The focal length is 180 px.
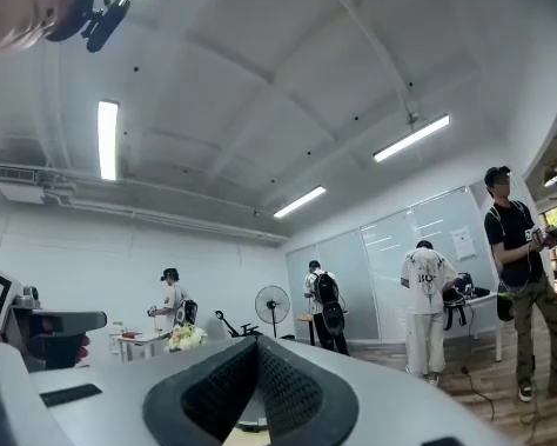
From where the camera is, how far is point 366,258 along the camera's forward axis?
3.684m

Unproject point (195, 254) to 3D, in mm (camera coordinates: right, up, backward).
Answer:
(-1853, -682, -3640)

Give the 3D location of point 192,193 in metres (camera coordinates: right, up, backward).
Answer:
(-1.522, 0.559, -2.945)

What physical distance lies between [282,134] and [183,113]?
1716 millimetres

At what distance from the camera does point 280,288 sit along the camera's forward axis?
370.1cm

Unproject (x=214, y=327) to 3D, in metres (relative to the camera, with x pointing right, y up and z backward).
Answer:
(-1.348, -2.219, -3.194)

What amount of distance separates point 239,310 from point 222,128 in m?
3.813

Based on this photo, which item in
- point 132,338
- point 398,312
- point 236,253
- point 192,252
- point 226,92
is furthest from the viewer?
point 236,253

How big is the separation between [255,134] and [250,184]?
1436 millimetres

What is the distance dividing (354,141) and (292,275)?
3.691m

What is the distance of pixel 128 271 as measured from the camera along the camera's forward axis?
2.508 m

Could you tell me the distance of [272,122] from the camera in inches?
115.09

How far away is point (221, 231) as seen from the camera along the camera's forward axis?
12.985 feet

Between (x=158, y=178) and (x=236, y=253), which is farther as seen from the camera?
(x=236, y=253)

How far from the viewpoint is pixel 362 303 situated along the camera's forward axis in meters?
3.447

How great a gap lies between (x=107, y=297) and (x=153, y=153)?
108.47 inches

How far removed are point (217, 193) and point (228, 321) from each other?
10.294ft

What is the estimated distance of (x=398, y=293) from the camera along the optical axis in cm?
301.4

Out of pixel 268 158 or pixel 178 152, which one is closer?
pixel 178 152

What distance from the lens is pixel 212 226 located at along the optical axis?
143.14 inches

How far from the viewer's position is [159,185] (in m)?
2.557

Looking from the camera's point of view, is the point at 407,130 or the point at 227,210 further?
the point at 227,210

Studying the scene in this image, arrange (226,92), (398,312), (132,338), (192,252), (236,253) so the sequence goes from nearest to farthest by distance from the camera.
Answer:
(132,338)
(226,92)
(398,312)
(192,252)
(236,253)
